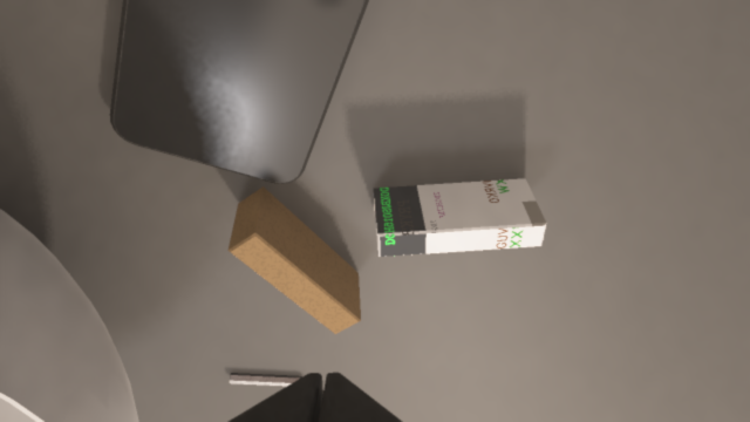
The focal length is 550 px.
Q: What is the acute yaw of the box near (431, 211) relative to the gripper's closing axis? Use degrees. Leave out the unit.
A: 1
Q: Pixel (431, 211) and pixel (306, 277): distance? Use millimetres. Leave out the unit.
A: 57
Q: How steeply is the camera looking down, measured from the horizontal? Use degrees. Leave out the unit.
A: 51
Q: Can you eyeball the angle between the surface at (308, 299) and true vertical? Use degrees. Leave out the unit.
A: 90
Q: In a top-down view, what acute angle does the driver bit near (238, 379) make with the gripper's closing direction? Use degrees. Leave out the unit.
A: 11
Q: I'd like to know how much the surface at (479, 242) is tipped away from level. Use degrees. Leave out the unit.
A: 0
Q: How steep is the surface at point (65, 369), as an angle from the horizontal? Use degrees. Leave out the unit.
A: 79
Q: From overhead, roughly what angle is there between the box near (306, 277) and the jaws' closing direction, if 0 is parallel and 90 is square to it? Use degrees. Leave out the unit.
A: 55
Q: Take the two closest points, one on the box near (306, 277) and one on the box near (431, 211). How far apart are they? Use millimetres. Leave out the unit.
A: 29
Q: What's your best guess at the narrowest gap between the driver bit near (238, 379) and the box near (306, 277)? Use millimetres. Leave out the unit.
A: 75
